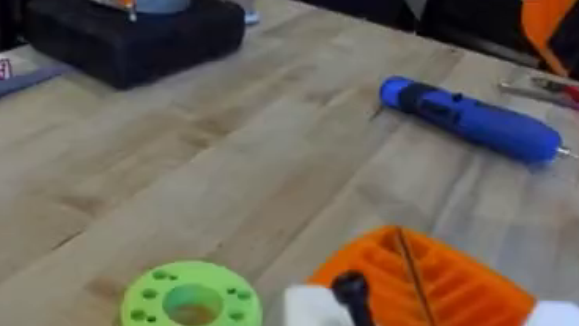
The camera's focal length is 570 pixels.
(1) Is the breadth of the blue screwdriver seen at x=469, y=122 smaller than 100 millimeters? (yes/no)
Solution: Yes.
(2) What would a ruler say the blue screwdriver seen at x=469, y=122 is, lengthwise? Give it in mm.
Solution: 208 millimeters.
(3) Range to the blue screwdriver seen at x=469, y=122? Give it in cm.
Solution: 63 centimeters.
